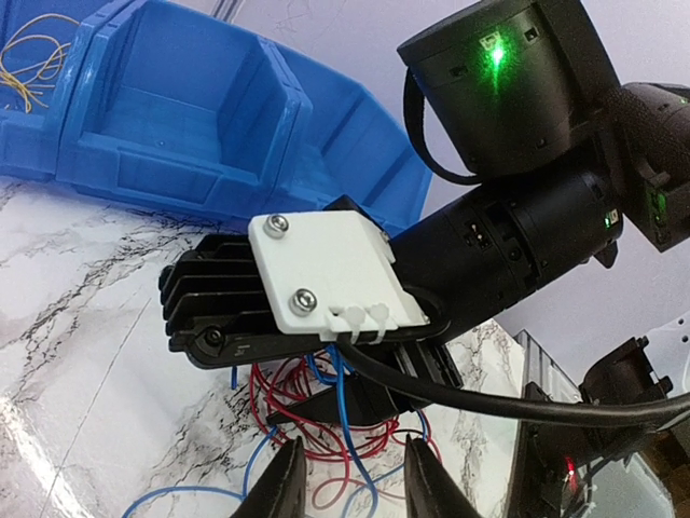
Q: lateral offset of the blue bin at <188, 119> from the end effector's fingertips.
18.5 cm left.
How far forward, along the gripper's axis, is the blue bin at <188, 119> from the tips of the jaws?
33.0 cm.
